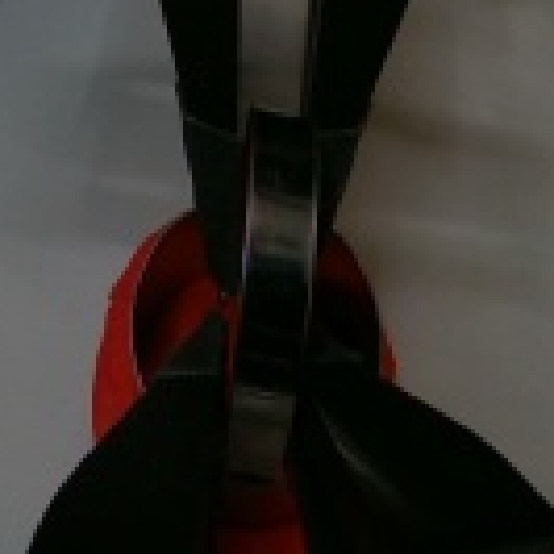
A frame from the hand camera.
What is the depth value of the point at (189, 401)?
The picture puts the point at (189, 401) at a depth of 105mm.
What distance is the point at (206, 501) from the camera at?
Looking through the camera, the point at (206, 501) is about 90mm away.
How far away from the viewer does the point at (172, 410) sit?
The distance between the lens and the point at (172, 410) is 103mm.
Is the point at (331, 493) nearer the camera than the point at (414, 535) is?
No.
Between the point at (206, 501) and the point at (331, 493), what's the distance?
The vector from the point at (206, 501) to the point at (331, 493) has a length of 21mm.
Calculate the distance from the point at (189, 401) to the point at (172, 410).
As the crow flies, the point at (189, 401) to the point at (172, 410) is 3mm.
